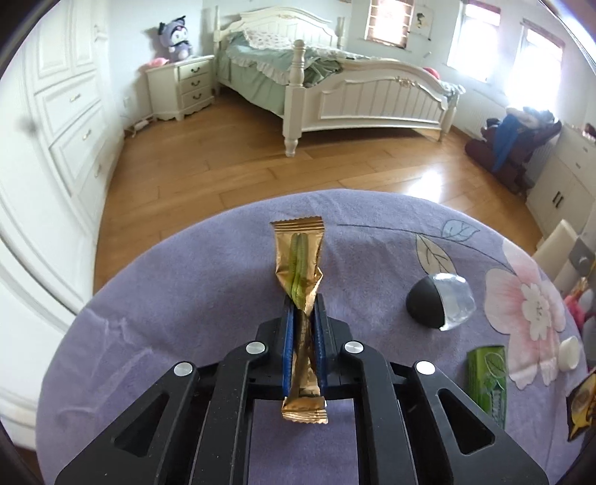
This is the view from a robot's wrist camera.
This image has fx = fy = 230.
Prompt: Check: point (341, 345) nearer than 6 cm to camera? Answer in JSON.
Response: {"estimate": false}

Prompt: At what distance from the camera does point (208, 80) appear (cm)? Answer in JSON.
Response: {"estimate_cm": 178.2}

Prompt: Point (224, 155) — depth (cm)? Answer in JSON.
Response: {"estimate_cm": 128.8}

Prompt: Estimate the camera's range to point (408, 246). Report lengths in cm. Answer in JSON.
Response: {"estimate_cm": 15.8}

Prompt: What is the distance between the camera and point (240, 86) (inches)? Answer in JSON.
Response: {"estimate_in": 63.9}

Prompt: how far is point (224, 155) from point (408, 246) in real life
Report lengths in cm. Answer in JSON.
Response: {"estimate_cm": 137.8}

